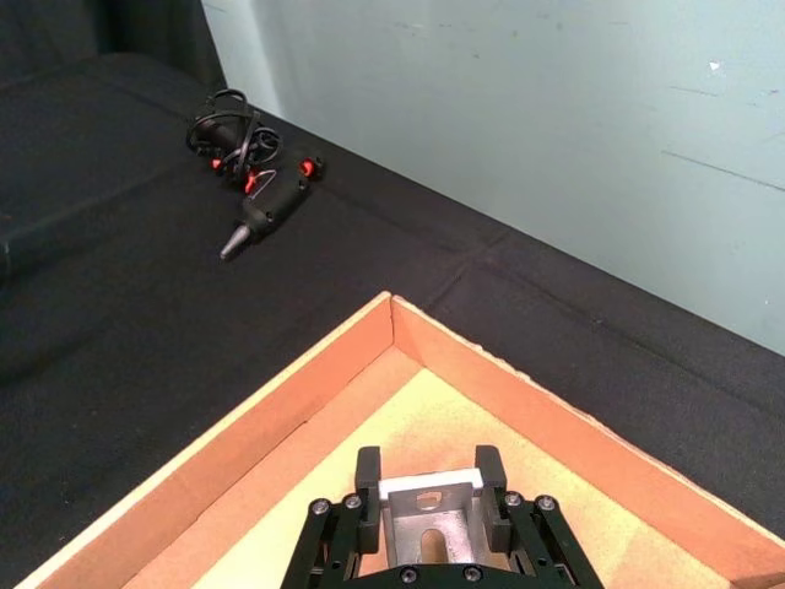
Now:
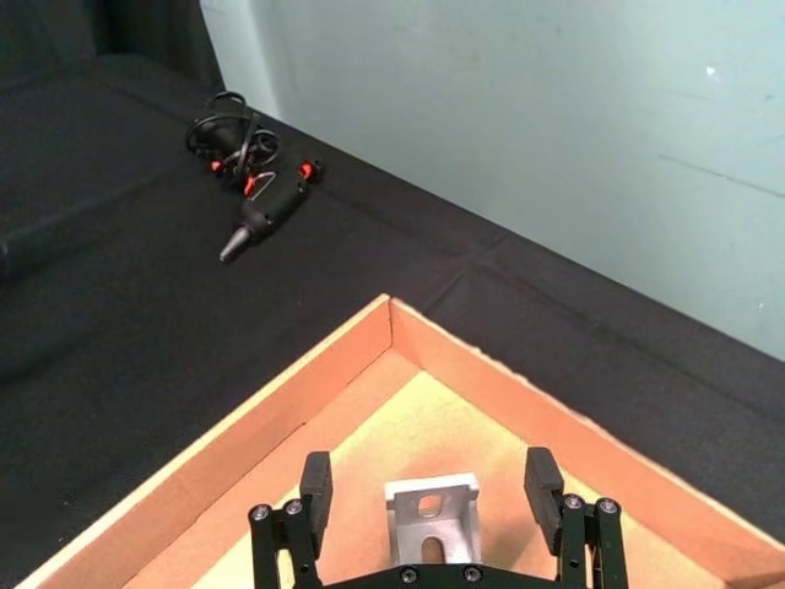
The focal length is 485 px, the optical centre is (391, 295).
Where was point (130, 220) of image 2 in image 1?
[131, 218]
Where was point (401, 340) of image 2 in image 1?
[403, 337]
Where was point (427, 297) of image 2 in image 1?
[429, 294]
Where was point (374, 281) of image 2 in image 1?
[375, 279]
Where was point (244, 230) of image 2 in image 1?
[245, 228]
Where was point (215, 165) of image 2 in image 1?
[215, 163]
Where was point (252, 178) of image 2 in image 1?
[252, 176]
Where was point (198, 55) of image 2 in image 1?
[199, 54]
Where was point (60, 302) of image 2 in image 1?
[61, 301]
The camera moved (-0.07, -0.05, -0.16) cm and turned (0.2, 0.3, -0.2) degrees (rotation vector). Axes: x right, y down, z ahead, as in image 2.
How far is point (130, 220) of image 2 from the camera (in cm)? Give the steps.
In image 1: (131, 218)
Lens distortion: small
With the camera's turn undone = (131, 218) rotated by (-0.2, -0.3, 0.2) degrees = (128, 219)
Parallax in x = 128 - 130 = -2 px, too small to triangulate
Depth by eye ≈ 36.6 cm
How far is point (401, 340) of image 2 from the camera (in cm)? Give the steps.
In image 1: (403, 337)
Lens distortion: small
With the camera's turn undone = (403, 337) rotated by (-0.2, -0.3, 0.2) degrees = (400, 339)
Parallax in x = 400 - 401 = -1 px, too small to triangulate
Depth by eye ≈ 26.4 cm
